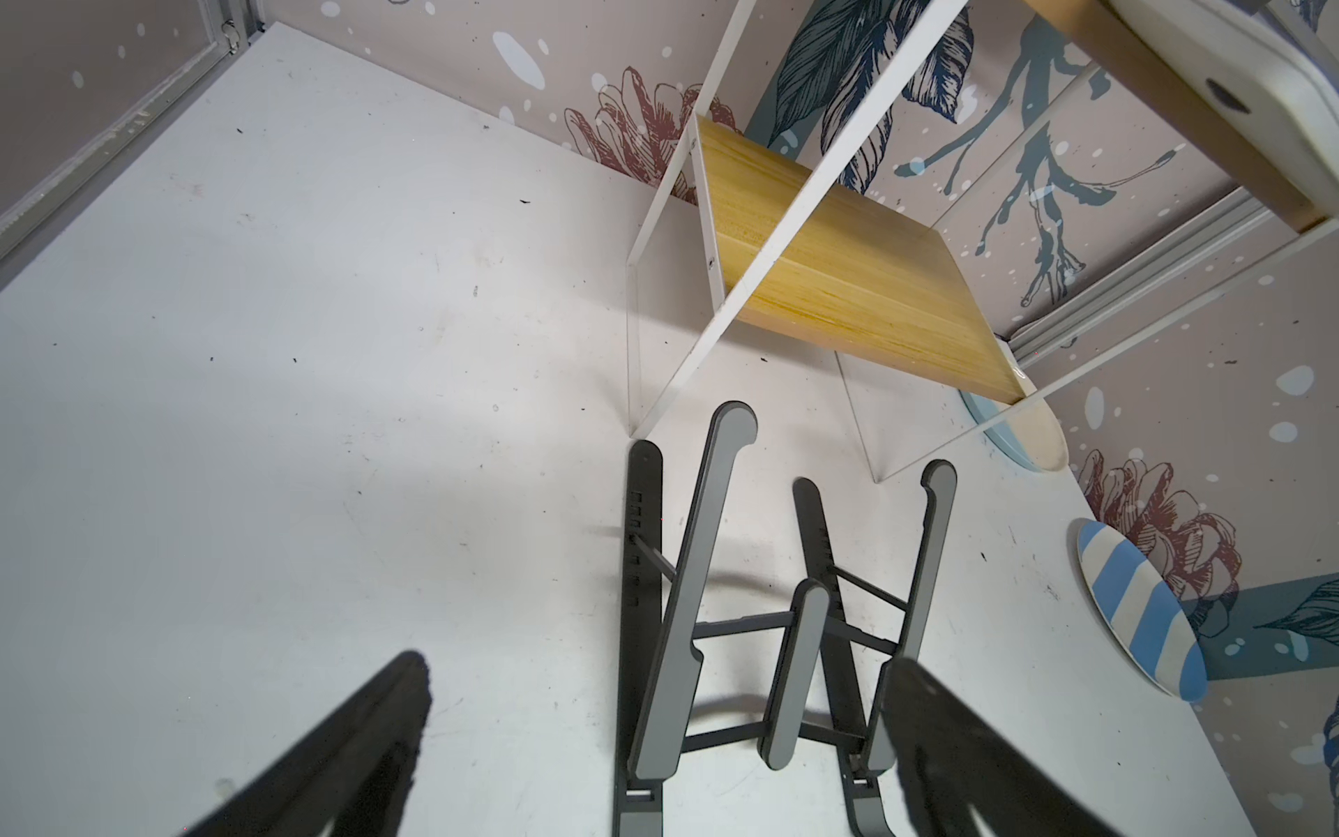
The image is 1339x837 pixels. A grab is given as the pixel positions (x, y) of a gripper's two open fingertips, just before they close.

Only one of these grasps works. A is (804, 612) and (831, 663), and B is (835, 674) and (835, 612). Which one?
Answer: B

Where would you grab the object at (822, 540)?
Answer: [[879, 550], [951, 584]]

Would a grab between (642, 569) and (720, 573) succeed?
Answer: Yes

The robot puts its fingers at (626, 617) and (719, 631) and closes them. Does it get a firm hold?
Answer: Yes

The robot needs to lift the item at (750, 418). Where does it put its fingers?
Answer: [[646, 587], [708, 596]]

